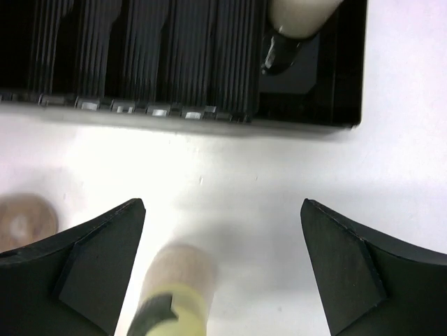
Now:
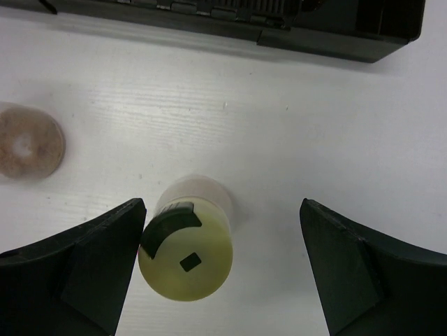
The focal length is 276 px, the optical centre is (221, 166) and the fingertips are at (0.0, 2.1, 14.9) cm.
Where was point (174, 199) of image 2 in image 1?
[155, 288]
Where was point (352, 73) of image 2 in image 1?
[311, 143]
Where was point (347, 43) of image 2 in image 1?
[301, 128]
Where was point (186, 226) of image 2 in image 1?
[164, 319]
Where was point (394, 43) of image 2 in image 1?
[340, 126]
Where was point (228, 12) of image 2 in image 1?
[197, 110]
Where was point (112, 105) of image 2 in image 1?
[100, 185]
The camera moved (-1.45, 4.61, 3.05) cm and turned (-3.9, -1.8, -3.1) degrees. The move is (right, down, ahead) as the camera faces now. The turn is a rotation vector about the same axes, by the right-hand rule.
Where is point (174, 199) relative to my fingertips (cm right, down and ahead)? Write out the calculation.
Same point in image 1: (155, 288)
Lens distortion: small
Corrected for the turn = (155, 288) rotated by (3.9, 1.8, 3.1) degrees = (160, 262)
Parallax in y = 262 - 199 = 63 px
Pixels from centre = 262 - 166 = 96 px
Depth = (focal length * move down - pixels from centre * move ahead) / parallax = (276 * 4.61 - 96 * 3.05) / 63 = (1272.36 - 292.8) / 63 = 979.56 / 63 = 15.5 cm
Right of the camera = (x - centre x) * depth / focal length = (174 - 221) * 15.5 / 276 = -2.6 cm
Down from the camera = (y - centre y) * depth / focal length = (199 - 166) * 15.5 / 276 = 1.9 cm
Offset = (right, down, depth) - fingertips = (-2.6, 1.9, 15.5) - (0.0, 2.1, 14.9) = (-2.6, -0.2, 0.6) cm
Between the fingers? maybe
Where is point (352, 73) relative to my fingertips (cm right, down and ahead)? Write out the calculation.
Same point in image 1: (311, 143)
Lens distortion: small
Corrected for the turn = (311, 143) rotated by (3.9, 1.8, 3.1) degrees = (323, 129)
Parallax in y = 129 - 73 = 56 px
Pixels from centre = 129 - 166 = -37 px
Depth = (focal length * move down - pixels from centre * move ahead) / parallax = (276 * 4.61 - (-37) * 3.05) / 56 = (1272.36 - (-112.85)) / 56 = 1385.21 / 56 = 24.7 cm
Right of the camera ≈ 11.8 cm
Down from the camera ≈ -8.4 cm
Offset = (right, down, depth) - fingertips = (11.8, -8.4, 24.7) - (0.0, 2.1, 14.9) = (11.8, -10.5, 9.8) cm
Between the fingers? no
